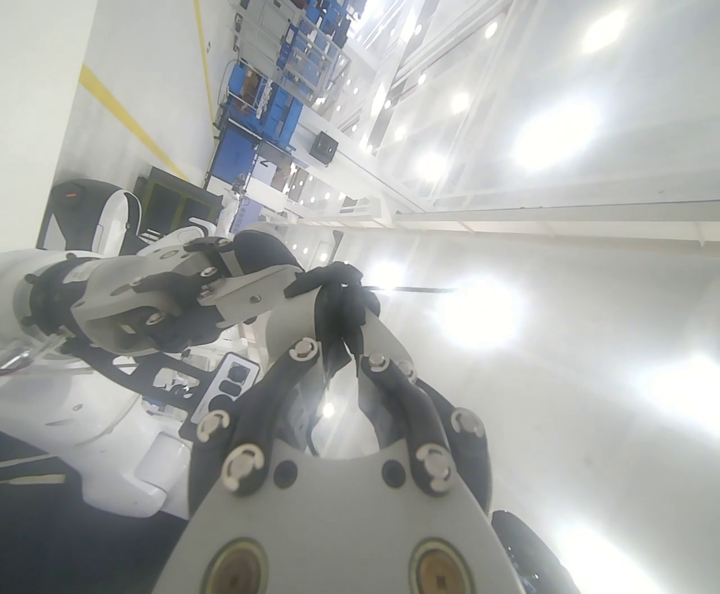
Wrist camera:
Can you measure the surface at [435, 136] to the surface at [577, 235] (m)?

about 5.10 metres

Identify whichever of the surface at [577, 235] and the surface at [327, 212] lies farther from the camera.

the surface at [327, 212]

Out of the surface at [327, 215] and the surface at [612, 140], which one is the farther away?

the surface at [327, 215]

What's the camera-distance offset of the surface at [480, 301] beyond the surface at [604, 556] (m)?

about 2.33 metres

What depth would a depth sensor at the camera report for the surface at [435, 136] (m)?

about 7.72 metres

